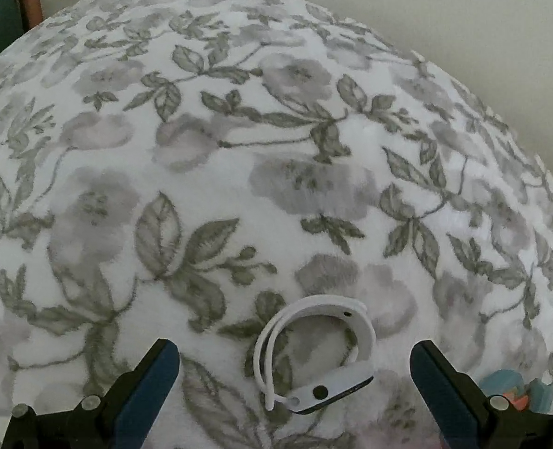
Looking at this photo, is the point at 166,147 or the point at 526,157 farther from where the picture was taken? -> point at 526,157
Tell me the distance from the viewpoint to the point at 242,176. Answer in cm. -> 15.8
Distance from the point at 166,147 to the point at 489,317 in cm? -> 24.1
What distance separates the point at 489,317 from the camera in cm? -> 14.8
